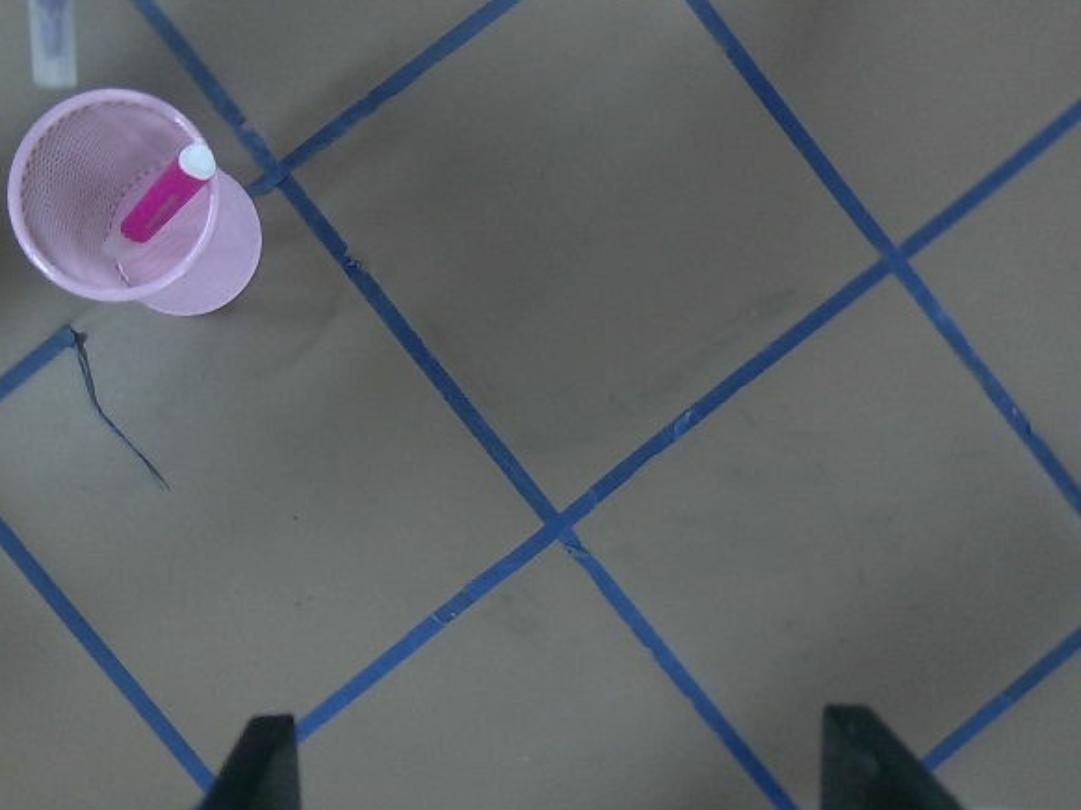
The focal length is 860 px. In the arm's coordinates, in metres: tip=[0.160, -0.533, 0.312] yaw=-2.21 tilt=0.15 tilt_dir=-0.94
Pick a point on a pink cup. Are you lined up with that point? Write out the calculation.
Pink cup: at (97, 151)
Spot straight below the gripper: (490, 542)
Gap right in the picture ≈ -0.185 m
Gap up in the picture ≈ 0.197 m
Picture right, in the arm's axes = (cos(yaw), sin(yaw)) = (cos(-2.21), sin(-2.21)) = (-0.597, -0.803)
Picture up, in the arm's axes = (-sin(yaw), cos(yaw)) = (0.803, -0.597)
Move = gap right * picture right + gap up * picture up = -0.185 * (-0.597, -0.803) + 0.197 * (0.803, -0.597) = (0.269, 0.031) m
New position = tip + move = (0.160, -0.533) + (0.269, 0.031) = (0.429, -0.502) m
Length of the move = sqrt(0.269^2 + 0.031^2) = 0.271 m
Lined up (within 0.02 m)? 0.271 >= 0.02, so no
